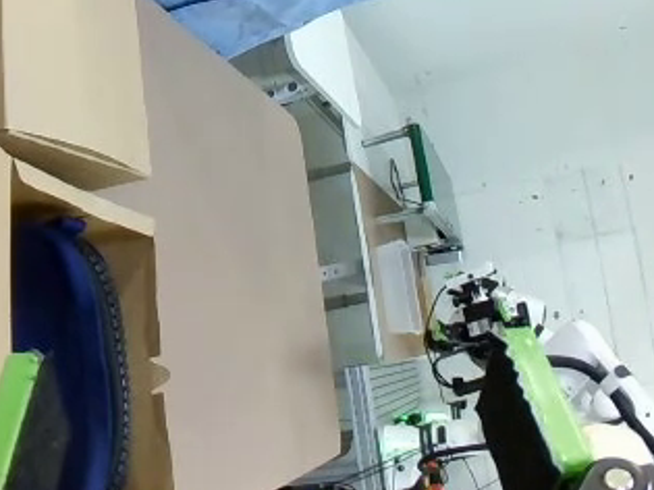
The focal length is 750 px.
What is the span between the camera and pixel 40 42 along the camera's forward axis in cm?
45.2

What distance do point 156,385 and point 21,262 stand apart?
0.145 m

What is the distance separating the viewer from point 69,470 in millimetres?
441

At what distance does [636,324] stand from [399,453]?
5.874 ft

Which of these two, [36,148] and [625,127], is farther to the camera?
[625,127]

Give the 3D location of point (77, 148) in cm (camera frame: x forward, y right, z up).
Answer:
(48.5, -16.7, 6.4)

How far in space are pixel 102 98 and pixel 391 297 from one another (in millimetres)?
1920

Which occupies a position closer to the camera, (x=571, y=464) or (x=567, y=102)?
(x=571, y=464)

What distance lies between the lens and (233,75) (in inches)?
41.81

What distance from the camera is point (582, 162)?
12.189 feet

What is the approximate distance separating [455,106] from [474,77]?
19.8 centimetres

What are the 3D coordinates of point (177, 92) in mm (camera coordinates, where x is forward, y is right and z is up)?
(863, -175, 179)

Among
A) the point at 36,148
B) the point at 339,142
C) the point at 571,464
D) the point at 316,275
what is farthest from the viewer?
the point at 339,142

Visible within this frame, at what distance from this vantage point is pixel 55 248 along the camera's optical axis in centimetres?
47.7

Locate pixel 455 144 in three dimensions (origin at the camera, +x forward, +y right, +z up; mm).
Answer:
(3974, 694, 527)

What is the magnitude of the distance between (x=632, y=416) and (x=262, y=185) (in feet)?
2.123

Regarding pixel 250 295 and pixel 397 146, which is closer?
pixel 250 295

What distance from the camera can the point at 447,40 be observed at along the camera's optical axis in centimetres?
384.5

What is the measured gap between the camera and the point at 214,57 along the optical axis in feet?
3.290

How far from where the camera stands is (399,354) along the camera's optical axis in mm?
2338

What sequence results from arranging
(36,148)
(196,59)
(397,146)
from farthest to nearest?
(397,146)
(196,59)
(36,148)

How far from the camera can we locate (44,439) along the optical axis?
11.9cm

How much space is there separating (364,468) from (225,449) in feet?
4.393
